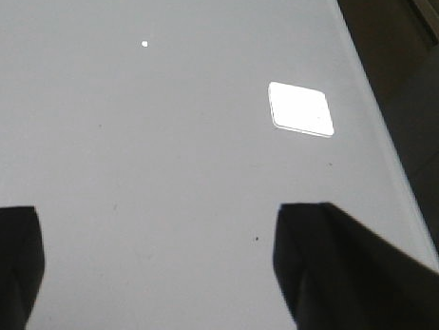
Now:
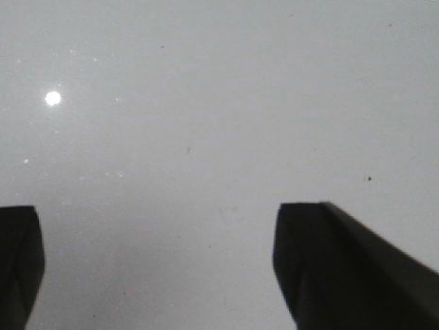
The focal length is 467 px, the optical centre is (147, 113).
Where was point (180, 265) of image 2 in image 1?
[98, 300]
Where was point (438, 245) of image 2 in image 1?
hidden
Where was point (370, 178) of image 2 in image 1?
[257, 238]
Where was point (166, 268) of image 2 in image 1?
[86, 301]
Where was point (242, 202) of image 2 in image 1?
[154, 251]
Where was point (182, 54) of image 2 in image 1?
[114, 134]
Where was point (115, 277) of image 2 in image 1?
[41, 306]
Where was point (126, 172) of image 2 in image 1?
[59, 221]
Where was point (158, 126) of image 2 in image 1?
[89, 187]
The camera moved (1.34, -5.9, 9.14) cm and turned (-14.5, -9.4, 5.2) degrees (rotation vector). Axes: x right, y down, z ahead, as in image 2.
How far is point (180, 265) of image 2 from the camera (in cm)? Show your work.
Same point in image 1: (98, 300)
Lens distortion: small
Without the rotation = (98, 300) rotated by (14.5, 9.4, -5.2) degrees = (187, 173)
Parallax in y = 173 - 265 = -92 px
Pixels from centre = 173 - 113 = 60 px
Depth = (focal length × move down - pixels from centre × move ahead) / parallax = (467 × (-5.9) - 60 × 9.14) / (-92) = (-2755.3 - 548.4) / (-92) = -3303.7 / (-92) = 35.9 cm
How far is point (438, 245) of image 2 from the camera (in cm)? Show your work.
Same point in image 1: hidden, so can't triangulate
Estimated depth ≈ 36.1 cm
